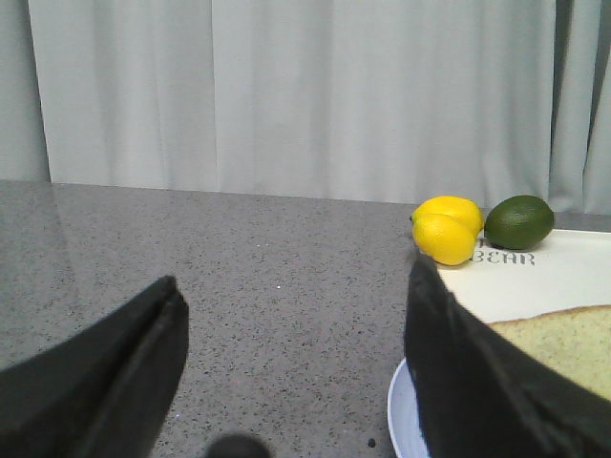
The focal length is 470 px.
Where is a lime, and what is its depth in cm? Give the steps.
Pixel: (519, 220)
Edges: (519, 196), (519, 251)
Span in the image = 251 - 196 = 55 px
Physical span ~ 7.0 cm
Depth = focal length * physical span / span in the image = 470 * 7.0 / 55 = 59.8 cm
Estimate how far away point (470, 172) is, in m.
0.726
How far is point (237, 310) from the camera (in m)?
0.474
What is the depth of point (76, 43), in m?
0.702
